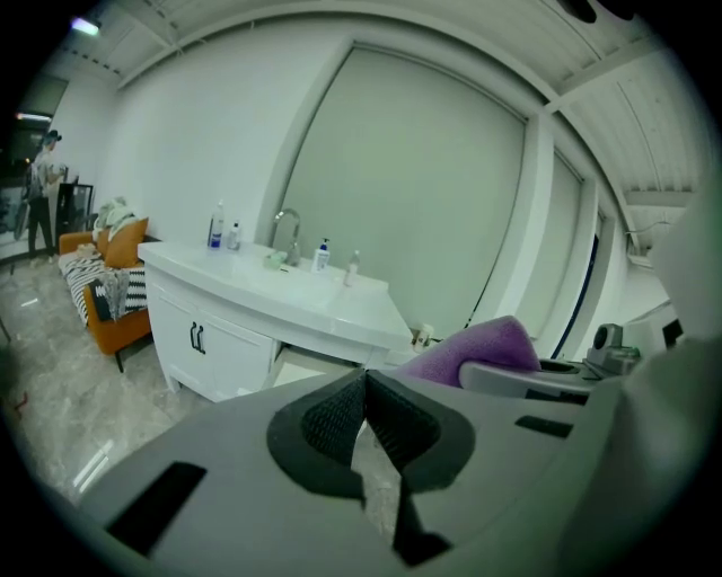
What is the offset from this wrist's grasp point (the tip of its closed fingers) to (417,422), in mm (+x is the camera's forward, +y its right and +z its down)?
(-50, 16, 5)

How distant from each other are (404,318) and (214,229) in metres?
1.221

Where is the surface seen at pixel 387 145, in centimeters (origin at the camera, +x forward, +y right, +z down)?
(86.8, 15.0, -87.0)

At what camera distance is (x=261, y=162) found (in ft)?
2.329

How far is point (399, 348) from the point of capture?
42.4 cm

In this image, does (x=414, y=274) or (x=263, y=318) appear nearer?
(x=263, y=318)

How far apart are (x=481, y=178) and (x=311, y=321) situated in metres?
1.368

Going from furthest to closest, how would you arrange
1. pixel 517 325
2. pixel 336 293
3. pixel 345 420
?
pixel 336 293
pixel 517 325
pixel 345 420

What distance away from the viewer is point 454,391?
0.243 feet

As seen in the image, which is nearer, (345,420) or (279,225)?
(345,420)

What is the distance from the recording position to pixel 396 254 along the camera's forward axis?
3.449ft

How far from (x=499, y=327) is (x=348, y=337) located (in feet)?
1.131

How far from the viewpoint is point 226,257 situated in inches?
25.80

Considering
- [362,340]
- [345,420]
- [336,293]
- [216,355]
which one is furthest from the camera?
[336,293]

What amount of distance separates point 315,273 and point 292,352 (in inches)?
14.75

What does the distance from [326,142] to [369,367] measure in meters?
1.217

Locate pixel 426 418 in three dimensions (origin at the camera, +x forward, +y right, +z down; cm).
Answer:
(5.6, 2.6, 5.4)

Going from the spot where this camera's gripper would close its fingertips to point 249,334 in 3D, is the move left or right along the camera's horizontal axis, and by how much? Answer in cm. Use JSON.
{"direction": "left", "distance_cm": 34.6}

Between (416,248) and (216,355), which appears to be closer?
(216,355)

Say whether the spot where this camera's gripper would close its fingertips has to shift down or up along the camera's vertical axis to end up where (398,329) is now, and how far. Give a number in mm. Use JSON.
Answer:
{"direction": "down", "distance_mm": 65}

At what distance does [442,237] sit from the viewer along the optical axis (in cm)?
103.2

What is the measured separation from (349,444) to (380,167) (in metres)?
1.169

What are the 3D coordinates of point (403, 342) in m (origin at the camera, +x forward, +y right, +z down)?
(0.420, 0.103, 0.144)

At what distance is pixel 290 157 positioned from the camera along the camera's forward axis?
0.819m

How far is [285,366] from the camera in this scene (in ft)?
1.679

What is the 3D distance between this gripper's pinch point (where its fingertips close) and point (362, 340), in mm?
313

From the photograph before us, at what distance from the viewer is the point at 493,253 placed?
1069 millimetres
